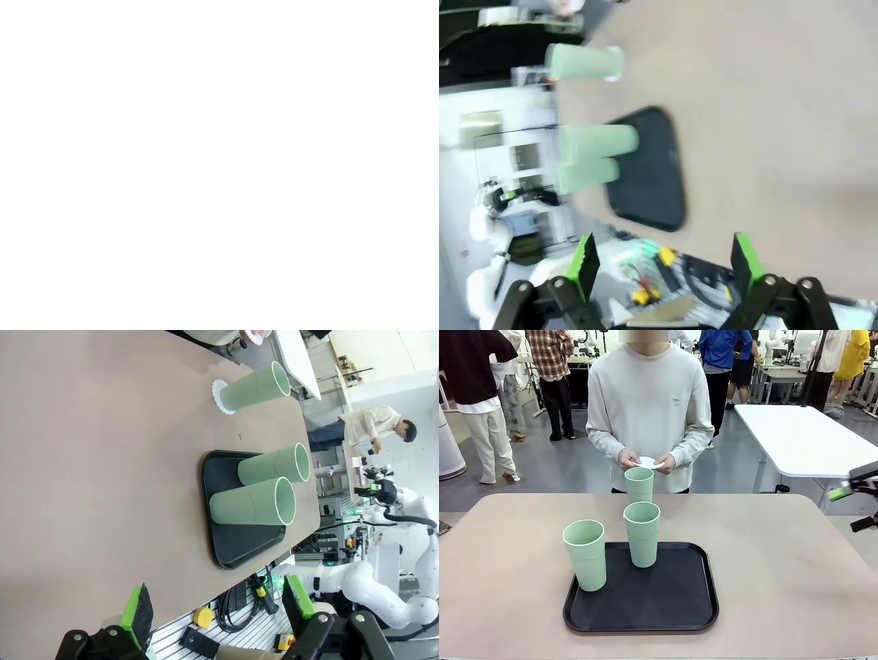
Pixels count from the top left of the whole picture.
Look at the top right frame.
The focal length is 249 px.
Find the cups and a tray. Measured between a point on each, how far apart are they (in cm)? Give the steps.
Cups: at (597, 141), depth ~ 50.3 cm
Tray: at (648, 172), depth ~ 55.9 cm
Offset in the image plane ~ 12.2 cm
Depth offset = 55.9 - 50.3 = 5.6 cm
Total distance = sqrt(offset in the image plane**2 + depth offset**2) = sqrt(12.2**2 + 5.6**2) = 13.4 cm
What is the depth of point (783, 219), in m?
0.321
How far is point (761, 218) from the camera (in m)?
0.350
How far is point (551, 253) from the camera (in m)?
3.993
